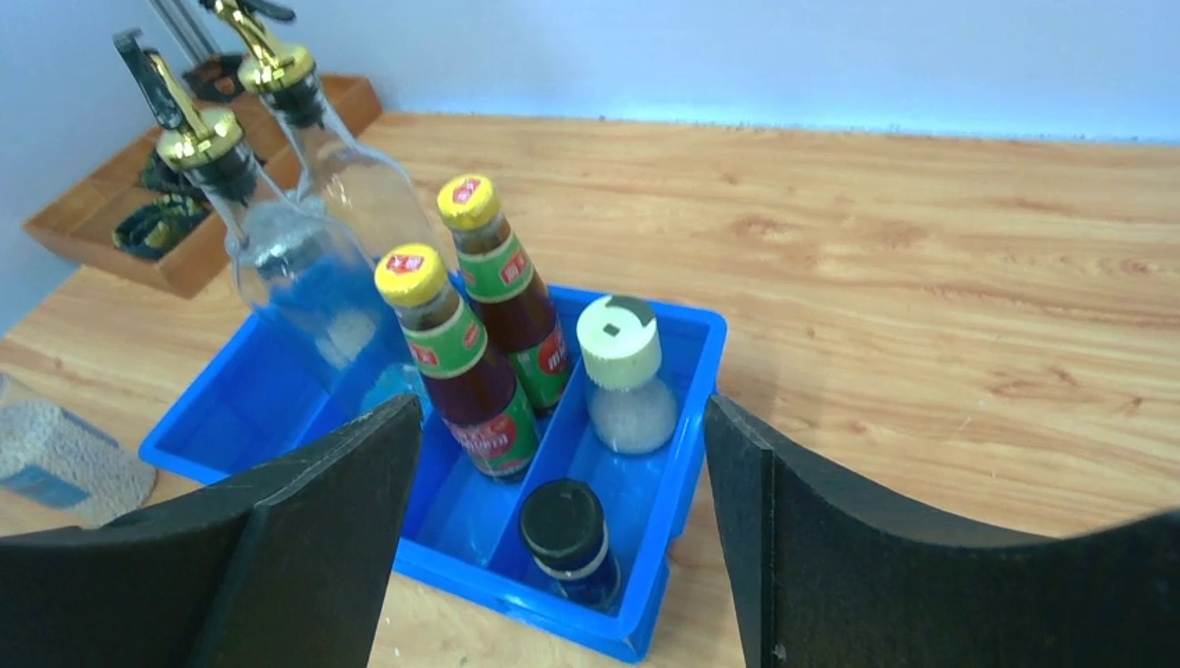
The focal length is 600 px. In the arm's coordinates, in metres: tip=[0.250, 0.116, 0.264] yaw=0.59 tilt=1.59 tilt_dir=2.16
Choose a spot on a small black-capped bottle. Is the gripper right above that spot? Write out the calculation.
Small black-capped bottle: pixel (562, 521)
Spot straight below the gripper: (634, 614)
Gap right in the picture ≈ -0.029 m
Gap up in the picture ≈ 0.034 m
Picture right, in the arm's axes = (cos(yaw), sin(yaw)) = (cos(0.59), sin(0.59)) = (0.831, 0.556)
Picture up, in the arm's axes = (-sin(yaw), cos(yaw)) = (-0.556, 0.831)
Move = gap right · picture right + gap up · picture up = -0.029 · (0.831, 0.556) + 0.034 · (-0.556, 0.831) = (-0.043, 0.012) m
Target = tip + move = (0.250, 0.116) + (-0.043, 0.012) = (0.207, 0.128) m
Length of the move = √((-0.043)² + 0.012²) = 0.045 m
Lined up (within 0.02 m)? 0.045 ≥ 0.02, so no
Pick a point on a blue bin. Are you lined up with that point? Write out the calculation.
Blue bin: pixel (256, 409)
Spot straight below the gripper: (634, 614)
Gap right in the picture ≈ -0.286 m
Gap up in the picture ≈ 0.171 m
Picture right, in the arm's axes = (cos(yaw), sin(yaw)) = (cos(0.59), sin(0.59)) = (0.831, 0.556)
Picture up, in the arm's axes = (-sin(yaw), cos(yaw)) = (-0.556, 0.831)
Move = gap right · picture right + gap up · picture up = -0.286 · (0.831, 0.556) + 0.171 · (-0.556, 0.831) = (-0.333, -0.017) m
Target = tip + move = (0.250, 0.116) + (-0.333, -0.017) = (-0.083, 0.099) m
Length of the move = √((-0.333)² + (-0.017)²) = 0.333 m
Lined up (within 0.02 m)? 0.333 ≥ 0.02, so no
